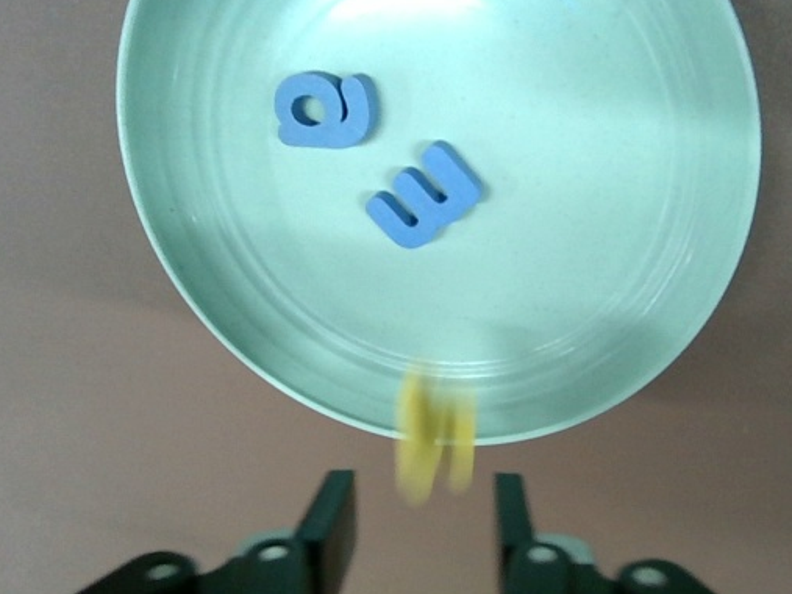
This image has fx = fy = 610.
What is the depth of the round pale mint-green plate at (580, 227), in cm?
19.6
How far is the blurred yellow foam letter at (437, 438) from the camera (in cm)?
23.1
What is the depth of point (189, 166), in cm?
21.2
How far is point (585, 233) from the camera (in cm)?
20.4
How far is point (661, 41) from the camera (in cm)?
16.6
